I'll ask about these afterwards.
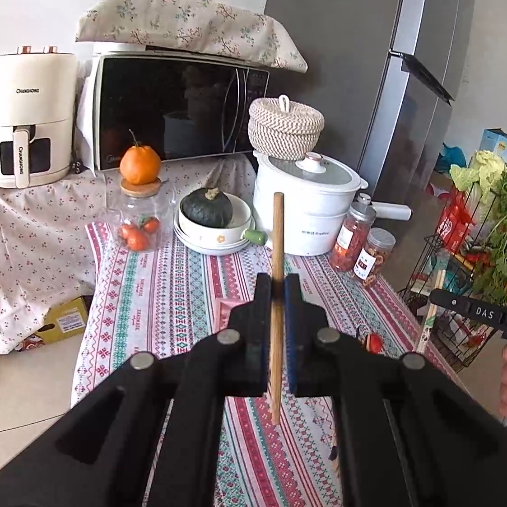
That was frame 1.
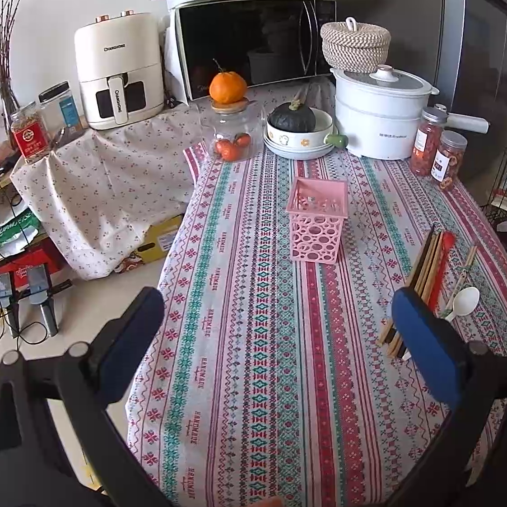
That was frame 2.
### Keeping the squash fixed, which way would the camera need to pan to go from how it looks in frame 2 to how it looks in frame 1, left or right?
right

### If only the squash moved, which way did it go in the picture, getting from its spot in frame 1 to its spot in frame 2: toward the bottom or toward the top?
toward the top

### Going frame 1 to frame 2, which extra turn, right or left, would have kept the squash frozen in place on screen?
right

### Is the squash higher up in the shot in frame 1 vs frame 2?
no

